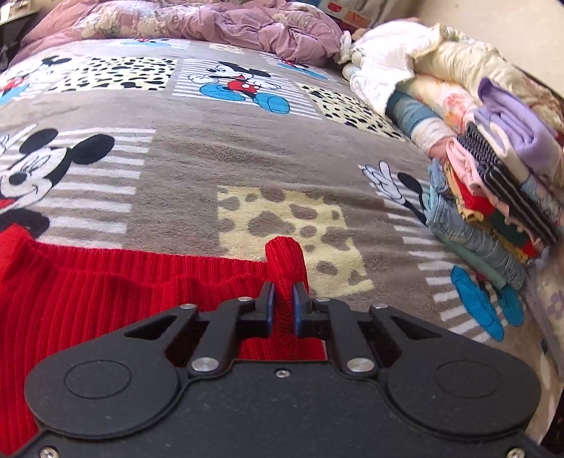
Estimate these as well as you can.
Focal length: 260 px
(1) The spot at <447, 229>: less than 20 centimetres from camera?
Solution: No.
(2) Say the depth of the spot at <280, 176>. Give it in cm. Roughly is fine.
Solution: Approximately 31 centimetres.
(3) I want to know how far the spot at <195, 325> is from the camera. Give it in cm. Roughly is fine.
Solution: Approximately 9 centimetres.
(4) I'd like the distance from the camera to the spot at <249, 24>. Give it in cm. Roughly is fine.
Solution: Approximately 94 centimetres.
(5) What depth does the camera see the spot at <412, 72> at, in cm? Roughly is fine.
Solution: Approximately 64 centimetres.
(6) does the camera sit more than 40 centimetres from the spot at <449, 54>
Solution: Yes.
